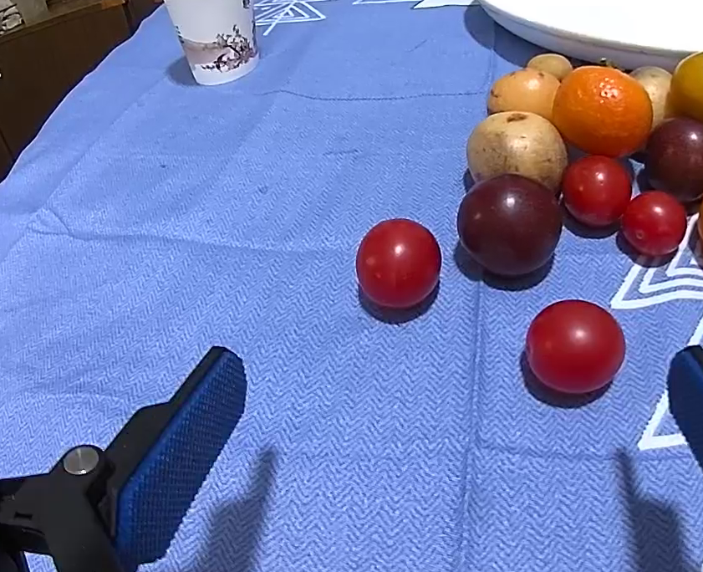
Pixel <638, 341> appears at a camera distance of 163 millimeters.
The photo places the paper cup at <211, 18> at a depth of 308 millimeters.
The Euclidean distance from the paper cup at <211, 18> to the dark plum at <510, 225> measures 258 millimeters.
The dark plum at <510, 225> lies at roughly 173 millimeters from the camera.
